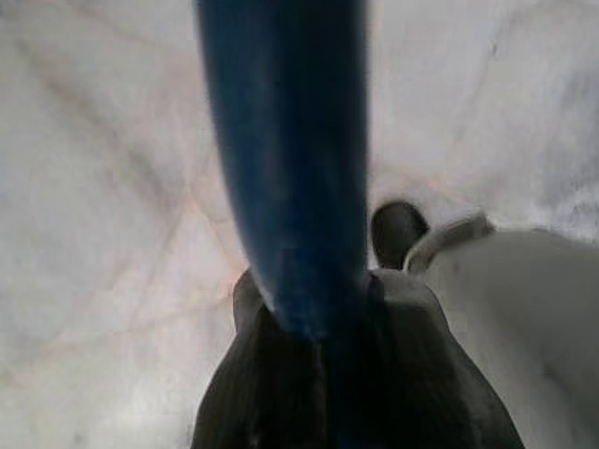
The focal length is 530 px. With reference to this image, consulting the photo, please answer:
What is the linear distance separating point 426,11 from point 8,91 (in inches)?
20.57

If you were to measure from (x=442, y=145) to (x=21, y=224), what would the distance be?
0.54 m

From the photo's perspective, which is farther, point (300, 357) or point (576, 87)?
point (576, 87)

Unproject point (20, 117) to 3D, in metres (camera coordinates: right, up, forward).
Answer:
(-0.356, 0.136, 0.659)

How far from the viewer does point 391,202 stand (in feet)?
2.08

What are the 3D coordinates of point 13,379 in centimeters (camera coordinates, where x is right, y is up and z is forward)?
(-38.9, -21.1, 70.2)

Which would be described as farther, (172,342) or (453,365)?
(172,342)

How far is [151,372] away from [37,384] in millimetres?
165

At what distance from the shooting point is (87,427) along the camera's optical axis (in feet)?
2.30

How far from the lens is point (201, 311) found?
2.173 ft

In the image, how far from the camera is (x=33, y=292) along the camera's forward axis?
0.68 m

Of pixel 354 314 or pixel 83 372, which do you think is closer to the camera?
pixel 354 314

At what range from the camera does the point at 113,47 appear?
0.64 meters

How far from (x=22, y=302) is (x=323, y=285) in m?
0.72

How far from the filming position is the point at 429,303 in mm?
74

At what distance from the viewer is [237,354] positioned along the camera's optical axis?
68 millimetres

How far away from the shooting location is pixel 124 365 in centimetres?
68.2
